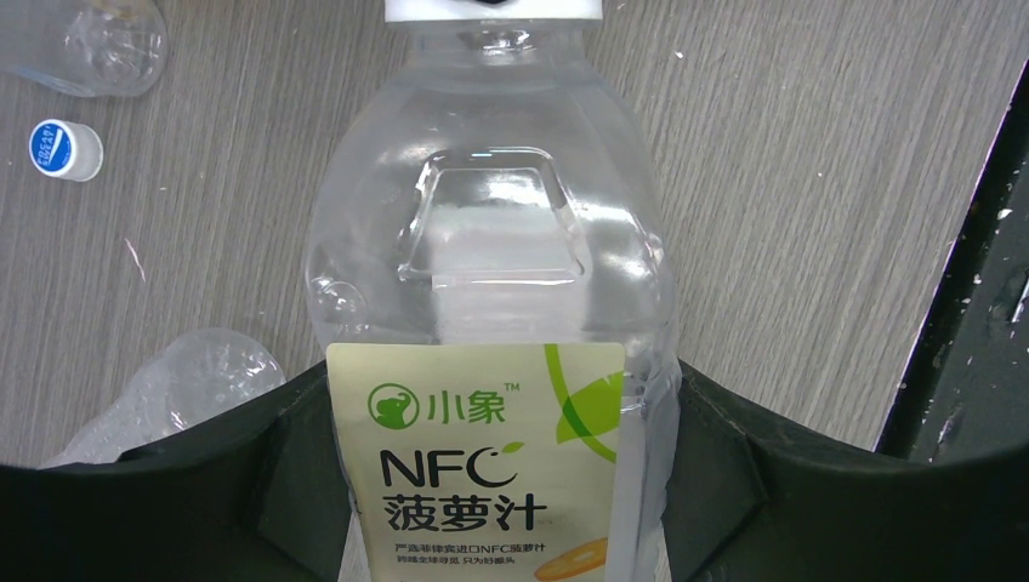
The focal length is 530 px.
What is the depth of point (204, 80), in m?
0.26
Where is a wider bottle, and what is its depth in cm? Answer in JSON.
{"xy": [490, 281], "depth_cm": 8.7}
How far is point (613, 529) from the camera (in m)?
0.10
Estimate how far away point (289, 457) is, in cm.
8.9
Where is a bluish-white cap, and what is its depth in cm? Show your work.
Pixel: (66, 146)
Opposite edges: (60, 178), (71, 122)
Size in the image = √((71 - 60)² + (178 - 122)²) = 57 px
Physical size ≈ 2.9 cm
Distance = focal length · physical size / size in the image = 530 · 2.9 / 57 = 27.0 cm
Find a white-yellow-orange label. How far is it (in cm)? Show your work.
Pixel: (477, 424)
Opposite edges: (345, 463), (614, 463)
Size in the image = 614 - 345 = 269 px
Physical size ≈ 5.0 cm
Distance = focal length · physical size / size in the image = 530 · 5.0 / 269 = 9.9 cm
